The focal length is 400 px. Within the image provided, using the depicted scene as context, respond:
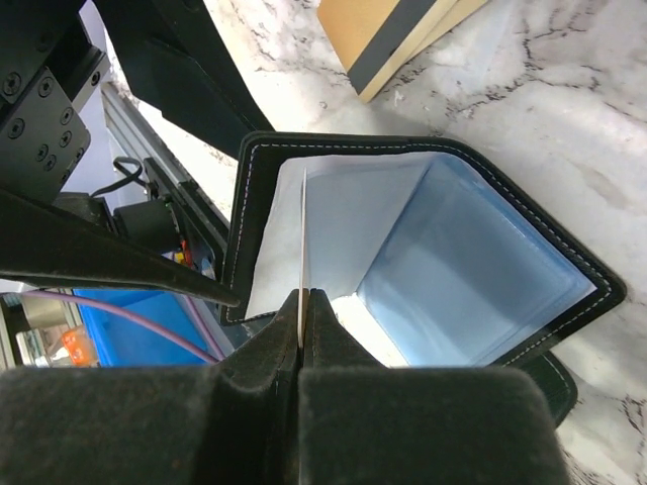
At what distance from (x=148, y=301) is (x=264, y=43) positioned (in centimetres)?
45.7

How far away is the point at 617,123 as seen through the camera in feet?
0.374

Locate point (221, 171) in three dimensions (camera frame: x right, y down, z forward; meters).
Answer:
(-0.089, -0.063, 0.339)

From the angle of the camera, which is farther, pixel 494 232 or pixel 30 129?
pixel 494 232

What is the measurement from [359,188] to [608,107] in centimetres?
8.0

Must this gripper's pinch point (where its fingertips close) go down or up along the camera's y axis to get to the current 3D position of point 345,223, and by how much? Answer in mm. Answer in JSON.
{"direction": "up", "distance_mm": 28}

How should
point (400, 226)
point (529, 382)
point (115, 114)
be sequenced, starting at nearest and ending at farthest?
point (529, 382) < point (400, 226) < point (115, 114)

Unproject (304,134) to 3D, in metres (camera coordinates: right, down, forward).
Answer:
(-0.007, -0.034, 0.123)

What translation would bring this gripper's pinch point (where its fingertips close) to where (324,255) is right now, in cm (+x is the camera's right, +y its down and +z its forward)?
(0.5, -1.5, 2.2)

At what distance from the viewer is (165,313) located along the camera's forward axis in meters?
0.566

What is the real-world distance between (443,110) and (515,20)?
3.9 centimetres

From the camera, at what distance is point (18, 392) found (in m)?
0.032

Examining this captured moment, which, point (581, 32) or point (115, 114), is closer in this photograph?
point (581, 32)

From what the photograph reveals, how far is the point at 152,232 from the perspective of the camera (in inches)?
16.63

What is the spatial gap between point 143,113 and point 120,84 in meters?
0.076

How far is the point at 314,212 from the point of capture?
0.147 m

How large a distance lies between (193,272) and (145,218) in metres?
0.326

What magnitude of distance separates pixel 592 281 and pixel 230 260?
125mm

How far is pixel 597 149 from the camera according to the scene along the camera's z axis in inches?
4.70

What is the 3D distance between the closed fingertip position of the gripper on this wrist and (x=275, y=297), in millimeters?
43

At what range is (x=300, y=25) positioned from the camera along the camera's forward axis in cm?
20.8

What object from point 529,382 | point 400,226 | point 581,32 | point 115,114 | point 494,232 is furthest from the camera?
point 115,114

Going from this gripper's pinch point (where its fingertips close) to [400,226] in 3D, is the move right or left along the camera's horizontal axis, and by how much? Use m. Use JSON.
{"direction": "right", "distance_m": 0.039}

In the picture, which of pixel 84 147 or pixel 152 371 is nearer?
pixel 152 371

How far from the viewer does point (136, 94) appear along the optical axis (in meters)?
0.157

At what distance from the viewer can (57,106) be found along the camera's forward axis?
124mm

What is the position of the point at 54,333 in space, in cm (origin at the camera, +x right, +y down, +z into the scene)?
(-149.5, 49.1, 215.6)
